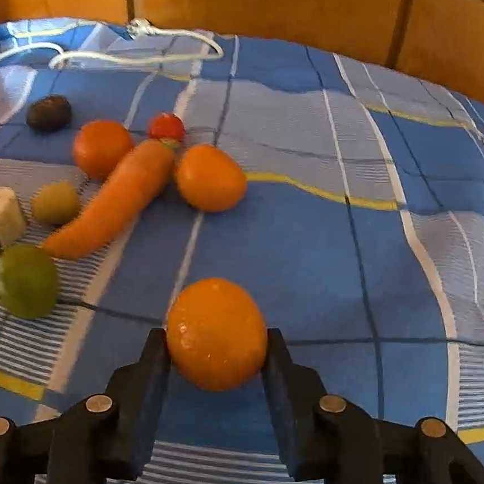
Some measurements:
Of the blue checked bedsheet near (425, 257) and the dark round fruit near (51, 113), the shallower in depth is the blue checked bedsheet.
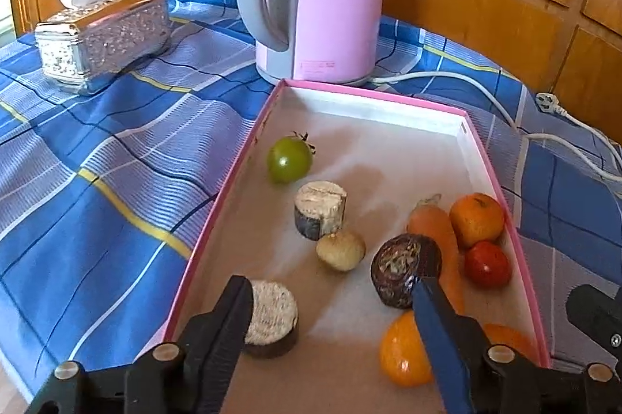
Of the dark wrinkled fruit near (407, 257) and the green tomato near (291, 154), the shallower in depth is the dark wrinkled fruit.
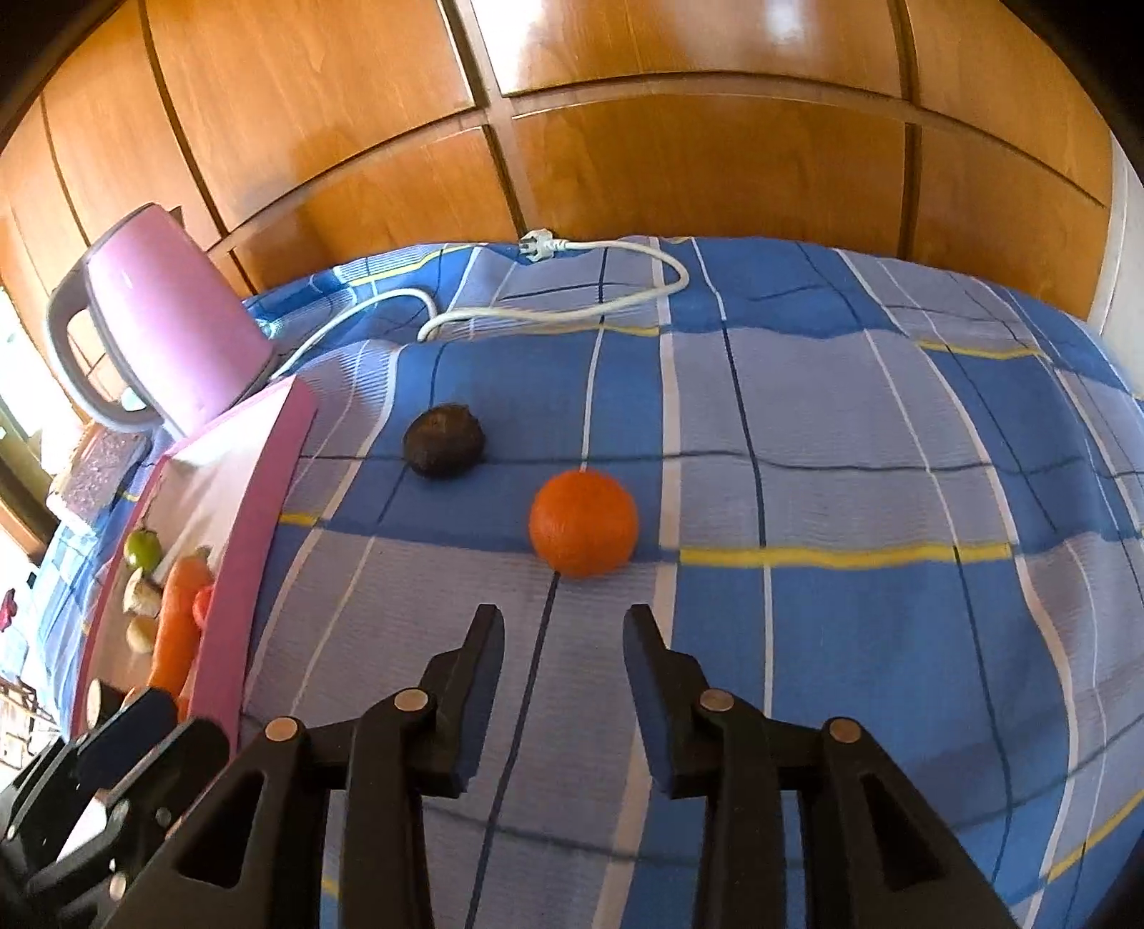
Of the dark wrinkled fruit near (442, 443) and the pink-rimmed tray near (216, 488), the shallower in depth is the dark wrinkled fruit.
